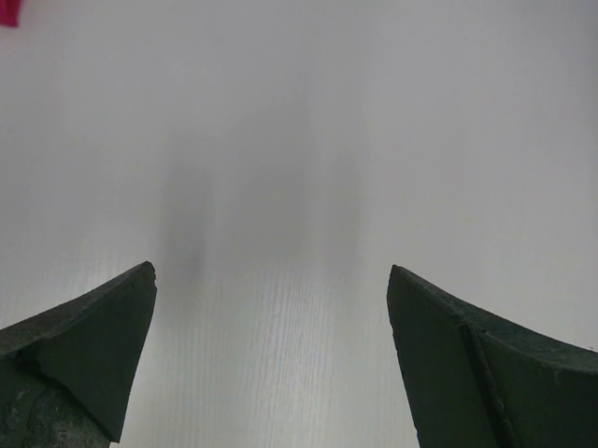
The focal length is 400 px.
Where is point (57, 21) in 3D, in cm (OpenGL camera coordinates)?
(-18.1, 15.2, -28.9)

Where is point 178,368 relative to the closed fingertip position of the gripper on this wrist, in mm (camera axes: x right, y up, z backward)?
(-75, -85, -134)

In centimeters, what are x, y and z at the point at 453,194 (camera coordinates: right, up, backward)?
(13.8, 2.6, -37.0)

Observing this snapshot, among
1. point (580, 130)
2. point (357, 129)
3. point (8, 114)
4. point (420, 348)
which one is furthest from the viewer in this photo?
point (580, 130)

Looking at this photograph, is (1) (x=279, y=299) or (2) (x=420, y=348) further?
(1) (x=279, y=299)

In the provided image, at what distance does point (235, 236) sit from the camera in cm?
30.7

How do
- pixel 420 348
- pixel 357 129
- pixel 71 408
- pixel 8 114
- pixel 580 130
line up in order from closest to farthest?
pixel 71 408 < pixel 420 348 < pixel 8 114 < pixel 357 129 < pixel 580 130

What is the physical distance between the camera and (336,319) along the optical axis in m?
0.32

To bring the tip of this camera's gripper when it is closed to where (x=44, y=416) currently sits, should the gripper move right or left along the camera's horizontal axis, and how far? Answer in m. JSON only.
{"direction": "left", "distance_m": 0.038}

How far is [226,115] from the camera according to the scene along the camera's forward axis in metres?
0.32

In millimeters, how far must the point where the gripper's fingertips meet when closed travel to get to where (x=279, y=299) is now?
167

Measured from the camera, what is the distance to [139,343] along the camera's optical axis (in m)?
0.13

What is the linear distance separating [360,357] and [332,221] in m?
0.11

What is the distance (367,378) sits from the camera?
0.32 metres

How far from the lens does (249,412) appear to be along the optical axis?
0.963 ft

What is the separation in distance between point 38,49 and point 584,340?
1.731ft

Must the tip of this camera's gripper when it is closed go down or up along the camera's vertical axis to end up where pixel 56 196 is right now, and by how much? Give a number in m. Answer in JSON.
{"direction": "up", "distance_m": 0.038}

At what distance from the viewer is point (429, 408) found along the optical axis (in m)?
0.11

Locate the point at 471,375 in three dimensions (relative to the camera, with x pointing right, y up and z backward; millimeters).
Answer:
(37, -33, -89)

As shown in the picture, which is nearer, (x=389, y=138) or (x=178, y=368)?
(x=178, y=368)

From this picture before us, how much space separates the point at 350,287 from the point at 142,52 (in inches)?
9.71

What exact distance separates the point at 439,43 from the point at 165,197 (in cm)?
29.2

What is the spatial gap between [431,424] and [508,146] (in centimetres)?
35.3

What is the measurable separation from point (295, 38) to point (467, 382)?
0.32 metres

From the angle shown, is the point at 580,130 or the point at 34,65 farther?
the point at 580,130

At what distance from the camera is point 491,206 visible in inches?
14.96

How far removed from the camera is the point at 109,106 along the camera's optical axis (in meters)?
0.29
